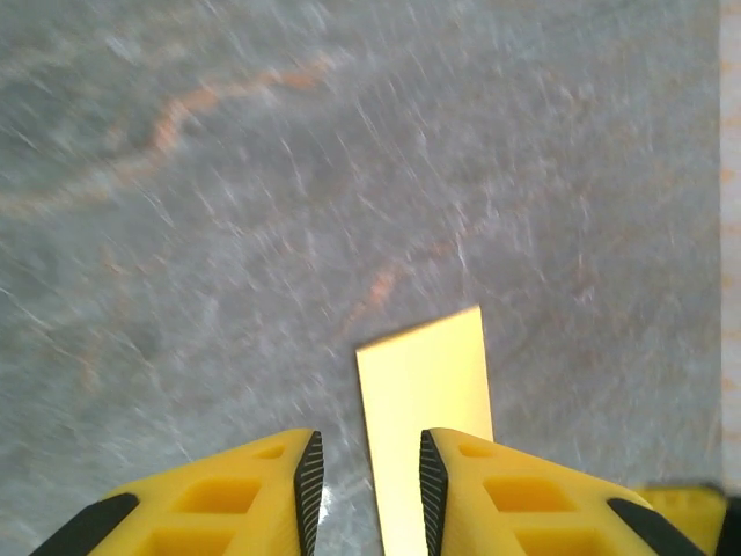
the sheet seen at (423, 388) distance from fingertips:
0.15 meters.
